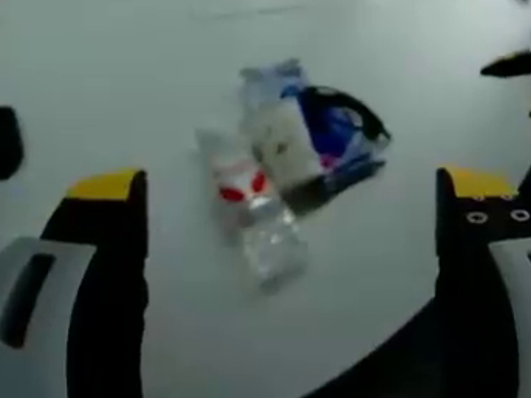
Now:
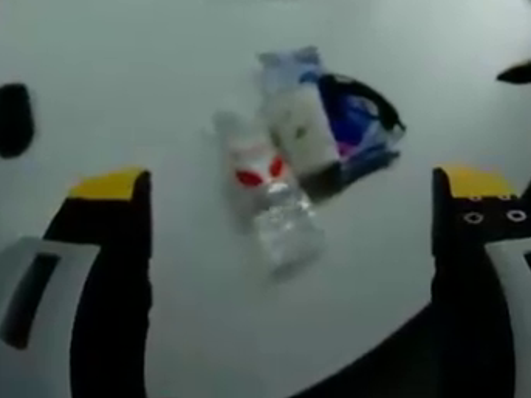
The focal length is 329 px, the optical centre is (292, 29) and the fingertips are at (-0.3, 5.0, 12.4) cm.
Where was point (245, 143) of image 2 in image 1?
[227, 160]
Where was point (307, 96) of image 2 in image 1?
[288, 111]
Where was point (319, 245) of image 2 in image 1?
[304, 258]
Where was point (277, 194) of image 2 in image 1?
[261, 209]
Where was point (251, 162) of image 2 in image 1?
[233, 179]
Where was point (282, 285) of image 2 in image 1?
[271, 298]
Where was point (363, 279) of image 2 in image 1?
[350, 289]
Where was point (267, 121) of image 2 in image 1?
[249, 138]
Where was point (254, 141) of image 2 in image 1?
[236, 158]
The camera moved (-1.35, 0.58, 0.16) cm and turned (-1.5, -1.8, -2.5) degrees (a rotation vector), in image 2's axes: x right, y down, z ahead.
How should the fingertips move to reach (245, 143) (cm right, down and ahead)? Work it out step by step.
Same point in image 1: (227, 160)
Lens distortion: too large to triangulate
Depth: about 29.2 cm
Right of the camera: about -4.4 cm
Down from the camera: about 10.6 cm
From the fingertips = (right, down, depth) - fingertips = (-4.4, 10.6, 29.2) - (-0.3, 5.0, 12.4) = (-4.1, 5.6, 16.8) cm
Between the fingers? no
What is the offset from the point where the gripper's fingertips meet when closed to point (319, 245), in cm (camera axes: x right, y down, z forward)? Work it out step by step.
Same point in image 1: (304, 258)
Lens distortion: too large to triangulate
Depth: about 26.8 cm
Right of the camera: about 2.7 cm
Down from the camera: about 20.9 cm
From the fingertips = (right, down, depth) - fingertips = (2.7, 20.9, 26.8) - (-0.3, 5.0, 12.4) = (3.0, 15.9, 14.4) cm
Between the fingers? no
